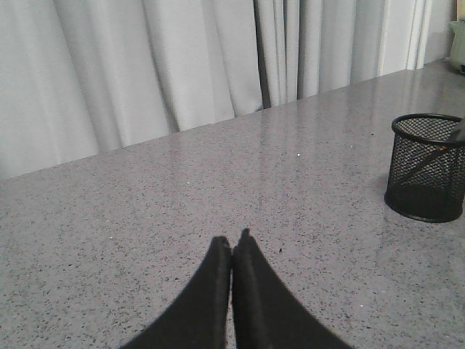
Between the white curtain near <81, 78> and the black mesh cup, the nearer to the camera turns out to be the black mesh cup.
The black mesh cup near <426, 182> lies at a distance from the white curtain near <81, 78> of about 0.511 m.
